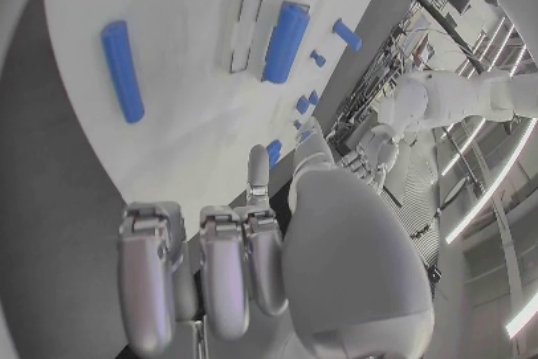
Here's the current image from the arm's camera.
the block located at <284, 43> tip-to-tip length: 6.3 centimeters
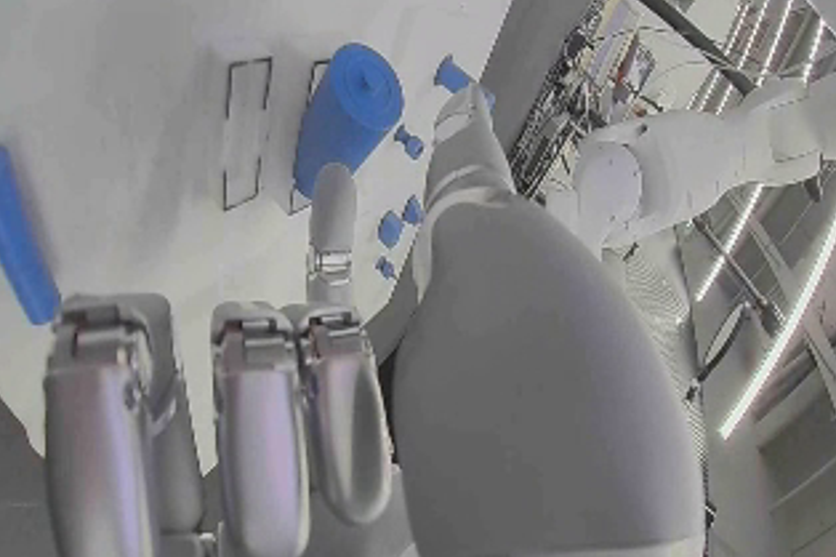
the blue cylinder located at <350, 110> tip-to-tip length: 5.7 centimeters
